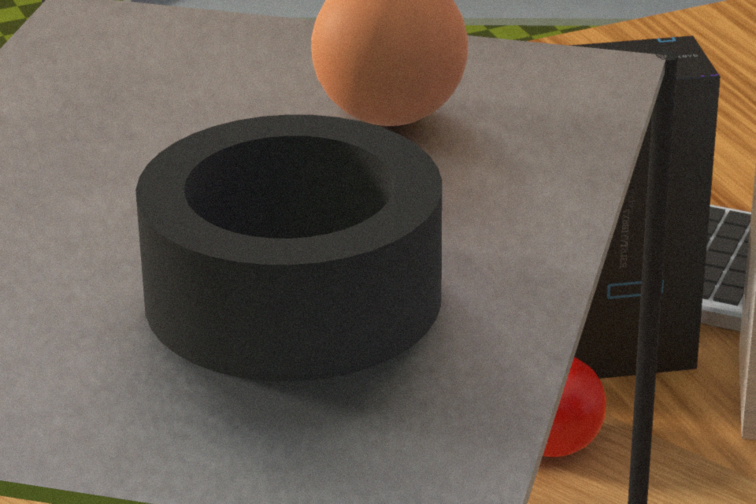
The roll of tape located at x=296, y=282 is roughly 11 cm across.
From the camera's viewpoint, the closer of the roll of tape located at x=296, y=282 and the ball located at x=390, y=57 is the roll of tape.
